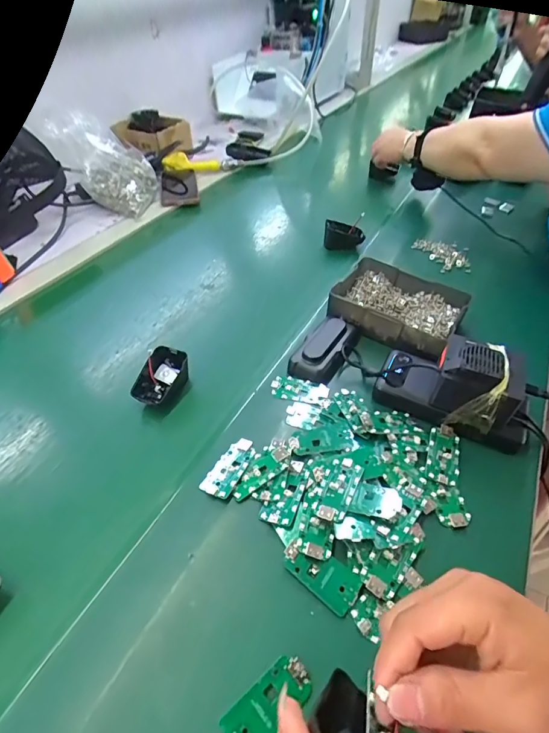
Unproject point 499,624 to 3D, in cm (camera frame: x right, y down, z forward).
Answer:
(10.8, 12.3, 19.9)

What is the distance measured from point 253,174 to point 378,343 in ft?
2.329

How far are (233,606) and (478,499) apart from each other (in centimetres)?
24.1

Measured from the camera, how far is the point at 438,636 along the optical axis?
200 millimetres

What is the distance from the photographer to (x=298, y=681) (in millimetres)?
284

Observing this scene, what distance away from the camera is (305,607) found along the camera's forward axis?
32.2cm

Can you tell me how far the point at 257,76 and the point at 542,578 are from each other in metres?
1.619

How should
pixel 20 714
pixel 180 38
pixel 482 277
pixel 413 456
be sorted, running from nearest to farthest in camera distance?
1. pixel 20 714
2. pixel 413 456
3. pixel 482 277
4. pixel 180 38

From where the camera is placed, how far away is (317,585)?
32.8 centimetres

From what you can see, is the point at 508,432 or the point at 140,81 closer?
the point at 508,432

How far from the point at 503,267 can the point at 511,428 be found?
0.391 meters

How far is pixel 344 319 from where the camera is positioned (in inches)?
21.55

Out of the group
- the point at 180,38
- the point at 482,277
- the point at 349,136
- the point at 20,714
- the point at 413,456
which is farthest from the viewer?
the point at 349,136

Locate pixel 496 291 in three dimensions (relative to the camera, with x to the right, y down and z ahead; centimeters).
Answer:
(36.8, -12.3, 68.6)

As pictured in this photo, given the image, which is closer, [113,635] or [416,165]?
[113,635]

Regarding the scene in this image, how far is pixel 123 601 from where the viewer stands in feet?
1.048

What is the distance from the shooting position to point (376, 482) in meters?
0.385

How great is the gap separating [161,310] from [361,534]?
0.416 meters

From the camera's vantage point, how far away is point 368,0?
1479 millimetres

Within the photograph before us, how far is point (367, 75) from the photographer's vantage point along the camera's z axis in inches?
62.11

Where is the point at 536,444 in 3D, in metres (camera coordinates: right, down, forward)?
(0.271, 0.081, 0.429)

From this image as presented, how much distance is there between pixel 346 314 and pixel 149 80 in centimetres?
105.9

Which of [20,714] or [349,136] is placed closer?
[20,714]
